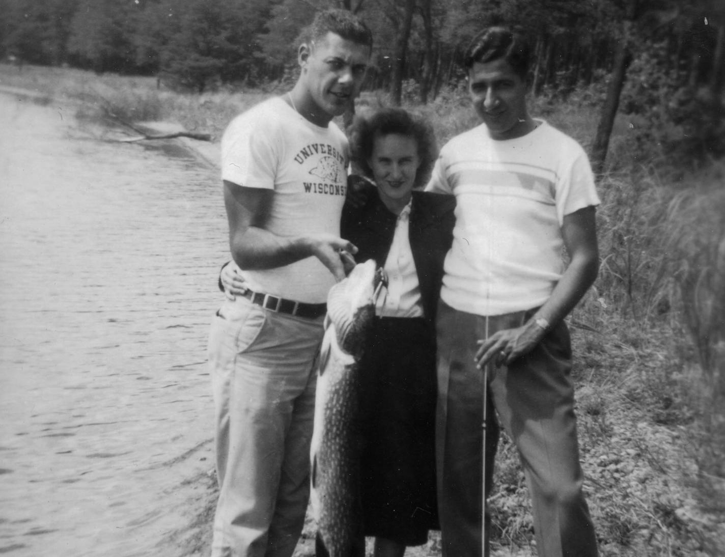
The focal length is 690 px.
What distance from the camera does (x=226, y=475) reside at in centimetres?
285

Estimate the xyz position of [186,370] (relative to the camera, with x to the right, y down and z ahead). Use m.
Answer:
(-1.70, 0.88, 6.66)

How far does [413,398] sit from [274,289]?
72cm

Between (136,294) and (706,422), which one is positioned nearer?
(706,422)

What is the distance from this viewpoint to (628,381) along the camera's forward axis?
15.3 feet

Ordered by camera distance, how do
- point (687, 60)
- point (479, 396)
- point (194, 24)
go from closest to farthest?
point (687, 60), point (479, 396), point (194, 24)

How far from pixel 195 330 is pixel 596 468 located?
5004 mm

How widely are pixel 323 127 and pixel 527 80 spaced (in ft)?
2.77

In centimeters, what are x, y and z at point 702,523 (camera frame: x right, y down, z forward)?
(136, 98, 278)

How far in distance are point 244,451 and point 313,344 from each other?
1.69 ft

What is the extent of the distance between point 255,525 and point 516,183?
173cm

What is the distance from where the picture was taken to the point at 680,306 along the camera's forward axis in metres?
2.70

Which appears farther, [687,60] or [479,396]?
[479,396]

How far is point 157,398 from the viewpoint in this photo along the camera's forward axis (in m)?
6.07

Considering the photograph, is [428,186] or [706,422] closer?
[706,422]

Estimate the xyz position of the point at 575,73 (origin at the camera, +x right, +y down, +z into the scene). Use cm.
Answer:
(647, -624, 2103)

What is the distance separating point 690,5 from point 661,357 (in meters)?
3.26

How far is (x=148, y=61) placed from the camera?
509 inches

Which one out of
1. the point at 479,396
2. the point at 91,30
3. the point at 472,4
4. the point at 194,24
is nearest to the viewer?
the point at 479,396

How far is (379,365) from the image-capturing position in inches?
109

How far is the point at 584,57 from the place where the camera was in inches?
822

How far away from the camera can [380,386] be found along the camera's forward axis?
2791 millimetres

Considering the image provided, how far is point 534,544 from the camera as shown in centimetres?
348
